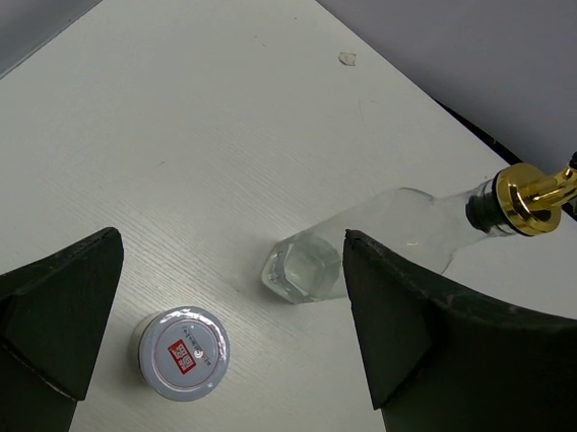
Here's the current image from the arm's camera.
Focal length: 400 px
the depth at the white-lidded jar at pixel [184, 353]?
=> I'd say 11 in.
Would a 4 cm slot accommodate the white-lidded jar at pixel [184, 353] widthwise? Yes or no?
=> No.
